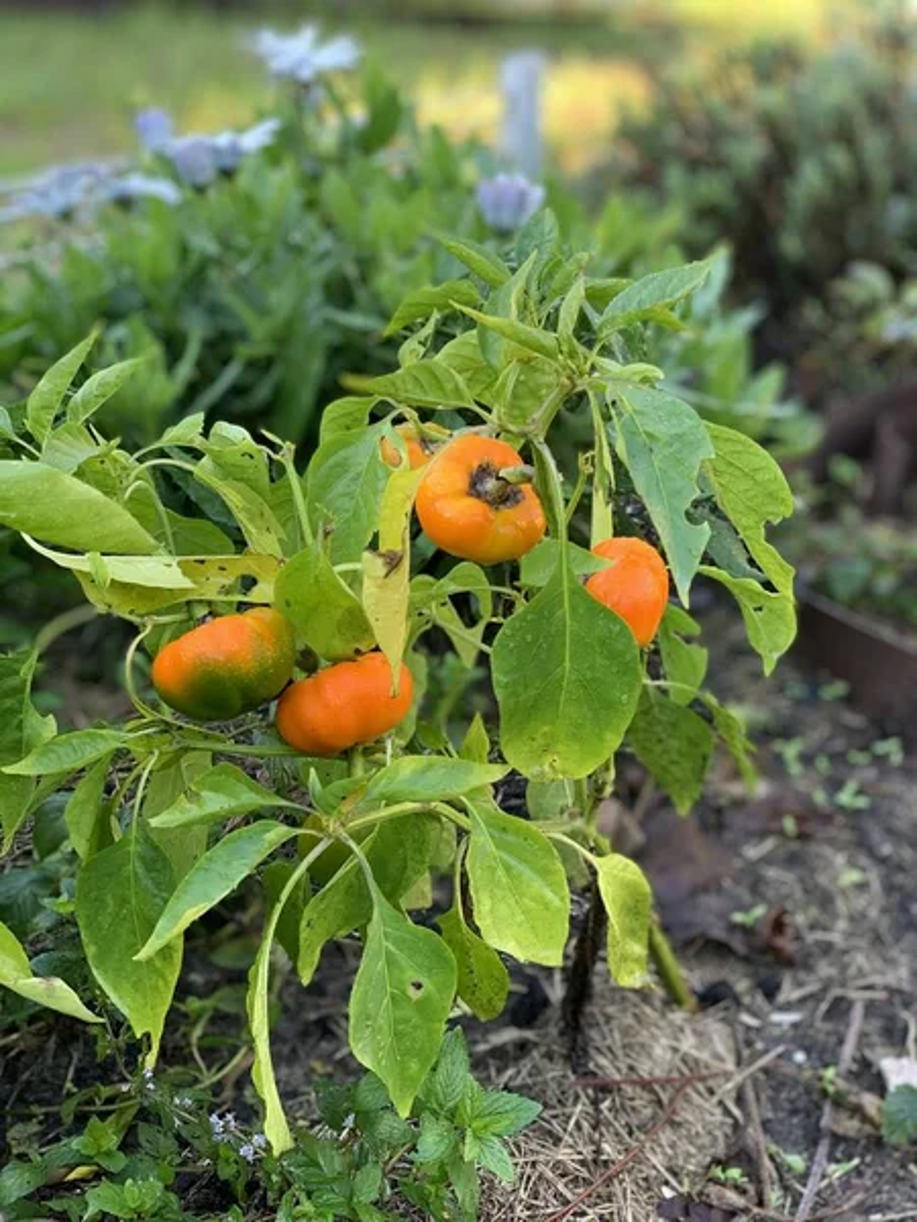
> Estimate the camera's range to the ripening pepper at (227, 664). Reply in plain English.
Approximately 37.3 inches.
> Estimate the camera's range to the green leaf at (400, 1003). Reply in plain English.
Approximately 36.8 inches.
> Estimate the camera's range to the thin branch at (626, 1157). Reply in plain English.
Approximately 45.3 inches.
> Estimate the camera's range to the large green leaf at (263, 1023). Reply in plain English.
Approximately 36.6 inches.
